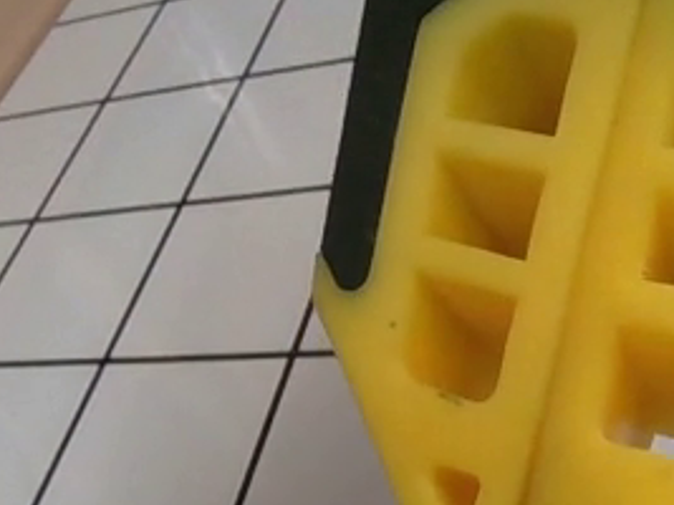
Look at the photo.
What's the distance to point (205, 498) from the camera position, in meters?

0.379 m

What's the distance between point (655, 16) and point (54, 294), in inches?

18.1 in

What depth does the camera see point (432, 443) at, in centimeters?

9.1 cm

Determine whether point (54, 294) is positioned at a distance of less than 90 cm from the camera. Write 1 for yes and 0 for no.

1

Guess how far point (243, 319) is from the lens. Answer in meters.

0.441 m

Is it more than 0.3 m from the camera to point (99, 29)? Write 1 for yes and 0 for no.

1

